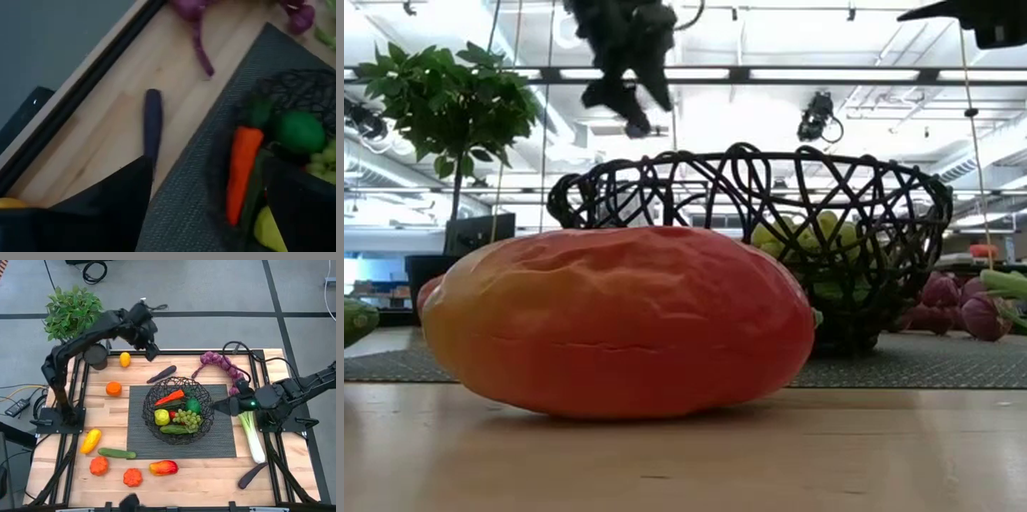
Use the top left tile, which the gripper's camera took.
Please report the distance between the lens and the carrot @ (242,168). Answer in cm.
It's 31.6cm away.
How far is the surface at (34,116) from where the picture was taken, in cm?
Estimated at 34.7cm.
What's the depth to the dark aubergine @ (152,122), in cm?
It's about 34.1cm away.
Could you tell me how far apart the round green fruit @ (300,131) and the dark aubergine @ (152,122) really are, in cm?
Close to 21.9cm.
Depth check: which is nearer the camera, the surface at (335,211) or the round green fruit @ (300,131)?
The surface at (335,211) is nearer.
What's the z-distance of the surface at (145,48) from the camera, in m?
The surface at (145,48) sits about 0.394m away.
